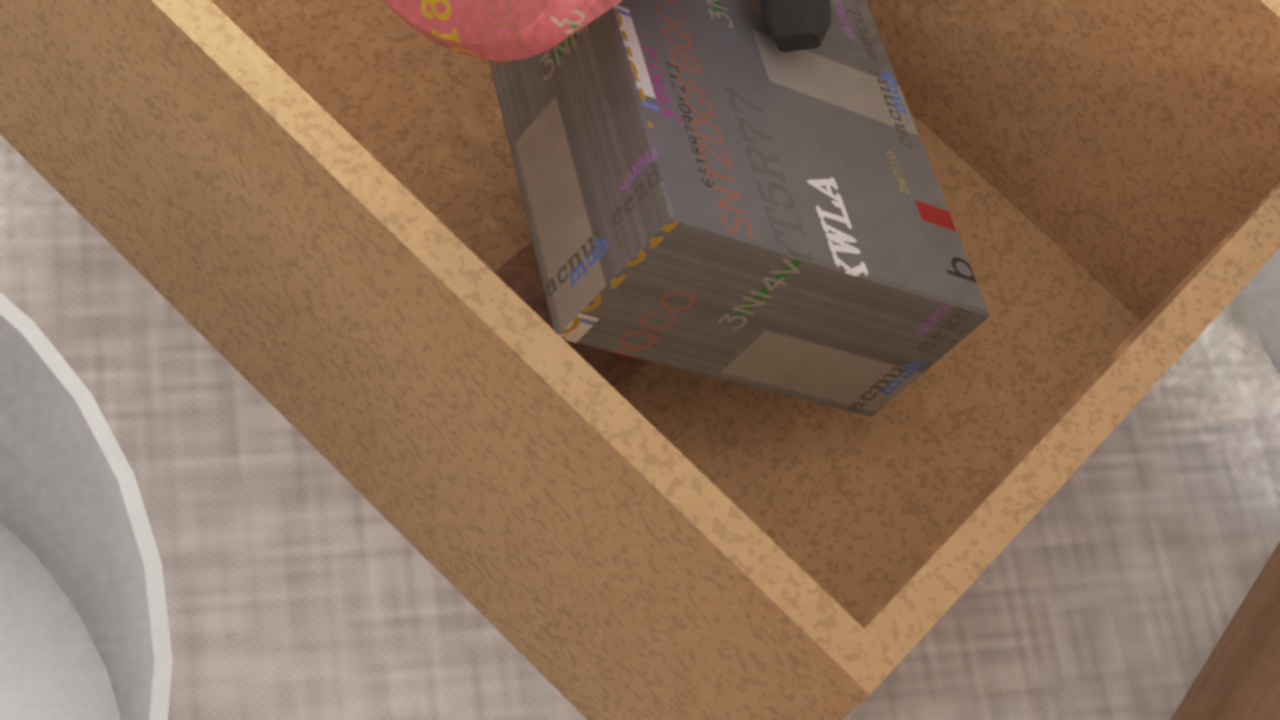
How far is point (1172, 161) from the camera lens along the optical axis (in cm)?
52.0

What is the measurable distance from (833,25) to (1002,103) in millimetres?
57

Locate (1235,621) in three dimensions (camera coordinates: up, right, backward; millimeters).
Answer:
(-67, 151, -529)

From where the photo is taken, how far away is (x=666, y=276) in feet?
1.461

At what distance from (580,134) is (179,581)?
13.9 cm

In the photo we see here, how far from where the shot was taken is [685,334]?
18.29 inches

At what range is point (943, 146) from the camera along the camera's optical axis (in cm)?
57.7

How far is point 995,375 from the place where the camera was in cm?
54.9

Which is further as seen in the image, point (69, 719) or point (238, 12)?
point (238, 12)

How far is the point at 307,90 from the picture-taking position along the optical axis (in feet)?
1.772

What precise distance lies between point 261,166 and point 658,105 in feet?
0.289

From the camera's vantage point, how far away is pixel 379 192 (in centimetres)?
39.8

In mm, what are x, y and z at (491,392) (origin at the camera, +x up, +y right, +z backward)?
(-6, -29, -409)

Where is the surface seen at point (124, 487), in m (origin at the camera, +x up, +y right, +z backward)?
(-0.023, -0.091, -0.368)

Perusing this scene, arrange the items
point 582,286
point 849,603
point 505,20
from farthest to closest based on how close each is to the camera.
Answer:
1. point 849,603
2. point 582,286
3. point 505,20

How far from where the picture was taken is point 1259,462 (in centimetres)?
56.0

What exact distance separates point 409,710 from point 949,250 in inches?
6.53

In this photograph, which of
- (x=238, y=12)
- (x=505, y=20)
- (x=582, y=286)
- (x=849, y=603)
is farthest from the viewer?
(x=238, y=12)

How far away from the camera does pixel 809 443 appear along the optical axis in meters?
0.529

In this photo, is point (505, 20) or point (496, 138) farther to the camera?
point (496, 138)

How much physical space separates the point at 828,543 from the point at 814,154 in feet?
0.331

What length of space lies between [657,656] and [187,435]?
135 mm
